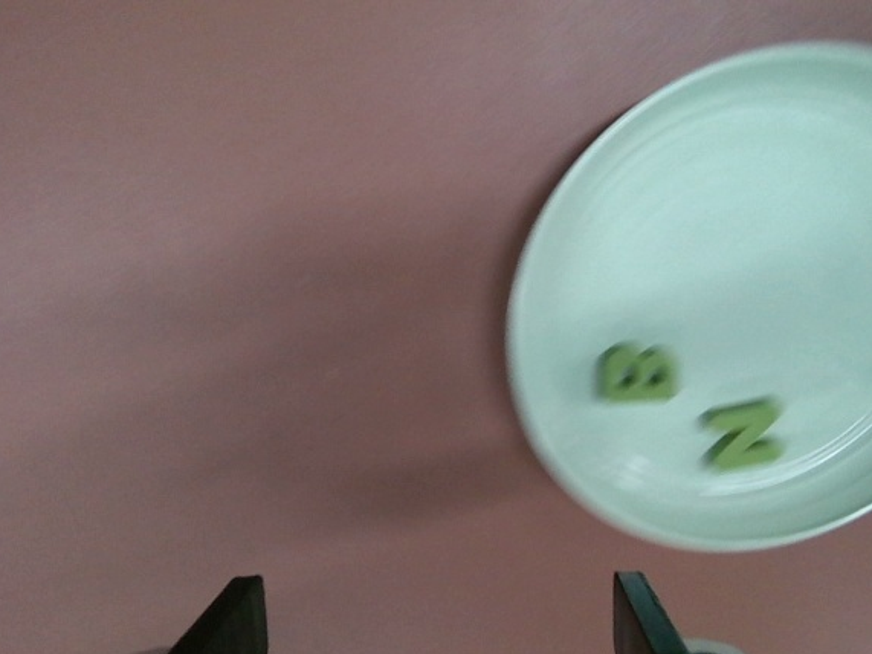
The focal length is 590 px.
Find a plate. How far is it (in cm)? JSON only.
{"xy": [735, 335], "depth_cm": 25.1}
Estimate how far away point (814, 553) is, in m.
0.292
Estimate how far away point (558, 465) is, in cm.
24.7
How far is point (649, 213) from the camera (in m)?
0.234
